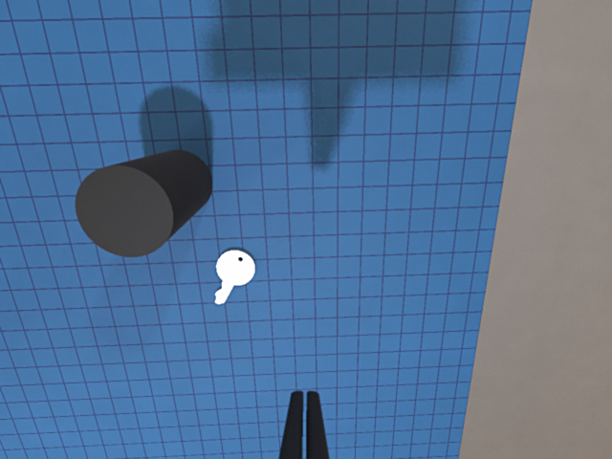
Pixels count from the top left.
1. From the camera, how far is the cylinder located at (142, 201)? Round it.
6 in
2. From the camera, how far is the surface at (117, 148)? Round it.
8 in
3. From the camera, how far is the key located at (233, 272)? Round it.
9 in
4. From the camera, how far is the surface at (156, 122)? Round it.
8 in
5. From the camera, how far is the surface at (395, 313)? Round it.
10 in
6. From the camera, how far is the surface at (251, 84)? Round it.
8 in
